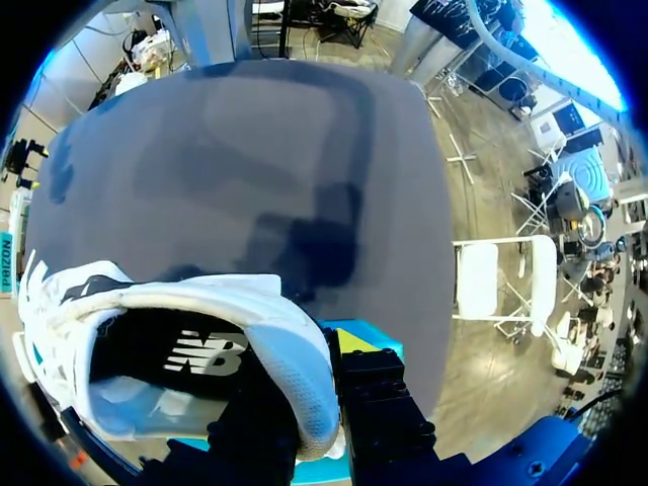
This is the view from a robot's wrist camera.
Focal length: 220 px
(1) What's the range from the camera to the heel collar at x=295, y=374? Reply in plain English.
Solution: Close to 2.5in.
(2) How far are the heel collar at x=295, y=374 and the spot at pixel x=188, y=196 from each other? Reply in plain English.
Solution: Straight line: 15.8in.
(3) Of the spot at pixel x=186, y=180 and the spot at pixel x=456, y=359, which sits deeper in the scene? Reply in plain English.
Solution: It would be the spot at pixel x=456, y=359.
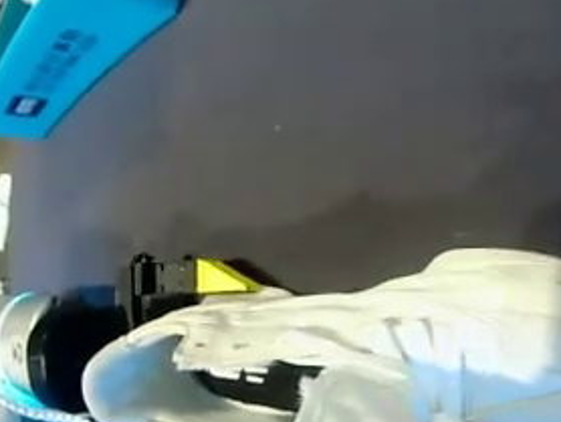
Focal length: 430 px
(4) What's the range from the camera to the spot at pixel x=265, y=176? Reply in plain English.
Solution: Close to 11.5in.
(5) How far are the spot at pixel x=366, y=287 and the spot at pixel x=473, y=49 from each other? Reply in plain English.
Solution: Straight line: 5.9in.
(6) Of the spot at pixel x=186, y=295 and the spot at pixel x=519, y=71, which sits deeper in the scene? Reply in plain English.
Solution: It would be the spot at pixel x=186, y=295.
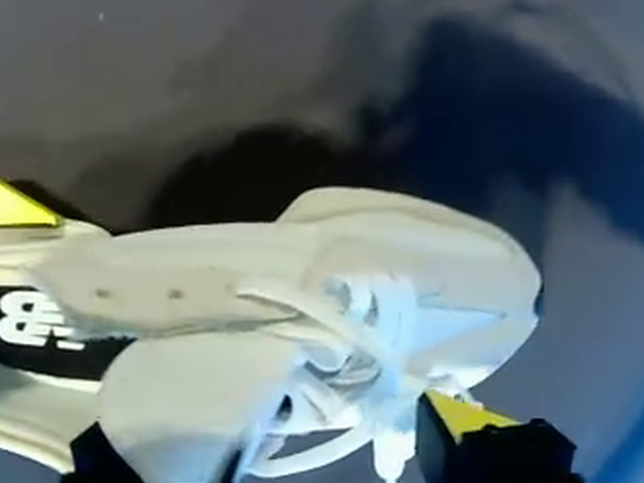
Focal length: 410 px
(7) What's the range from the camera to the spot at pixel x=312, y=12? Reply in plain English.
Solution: Close to 7.4in.
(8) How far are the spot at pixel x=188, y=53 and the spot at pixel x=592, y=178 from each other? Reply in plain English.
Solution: Straight line: 10.1in.
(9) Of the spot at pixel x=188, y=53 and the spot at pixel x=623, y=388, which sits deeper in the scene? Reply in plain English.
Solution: It would be the spot at pixel x=623, y=388.
